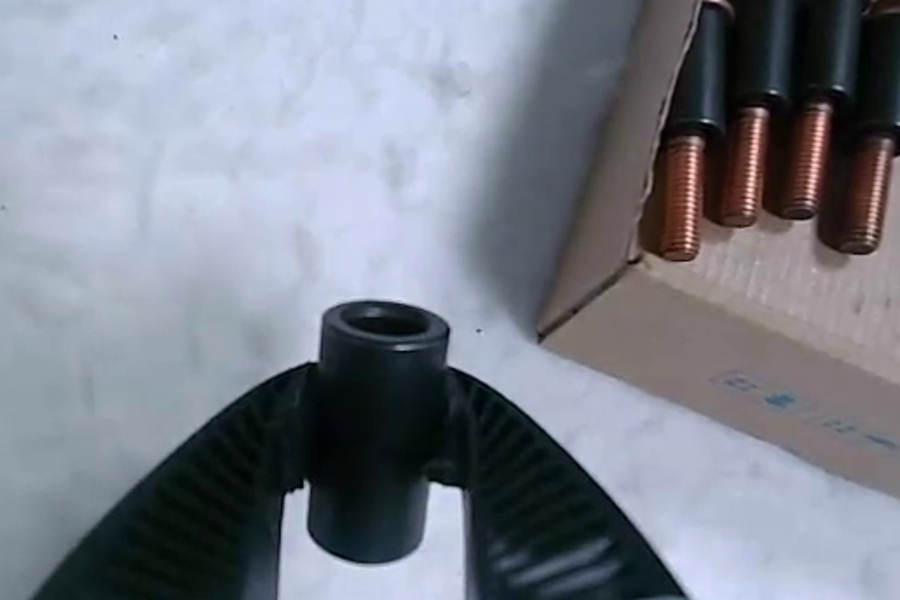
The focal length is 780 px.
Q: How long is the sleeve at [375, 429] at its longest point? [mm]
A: I'd say 42 millimetres.
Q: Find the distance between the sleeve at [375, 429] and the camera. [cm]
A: I'd estimate 11.8 centimetres.
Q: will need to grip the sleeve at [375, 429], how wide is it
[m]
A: Something like 0.021 metres.
